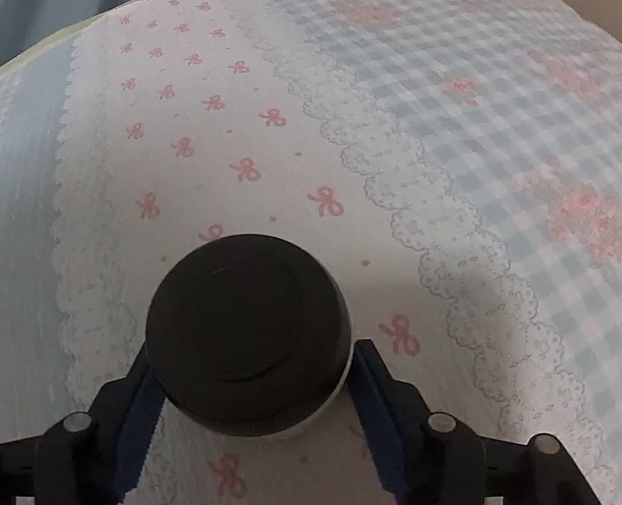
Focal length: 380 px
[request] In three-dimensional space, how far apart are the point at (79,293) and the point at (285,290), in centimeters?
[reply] 10.3 cm
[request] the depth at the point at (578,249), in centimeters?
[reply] 13.5 cm
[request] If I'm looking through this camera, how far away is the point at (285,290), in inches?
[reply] 3.7 in
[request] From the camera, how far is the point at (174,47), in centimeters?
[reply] 23.4 cm
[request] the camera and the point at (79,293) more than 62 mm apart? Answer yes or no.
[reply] Yes
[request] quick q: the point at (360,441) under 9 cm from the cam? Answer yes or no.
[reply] No
